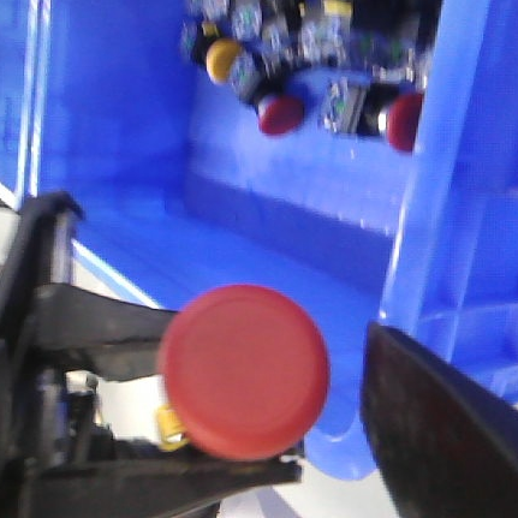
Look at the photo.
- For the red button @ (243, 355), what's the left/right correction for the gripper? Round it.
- Right: 1 cm.
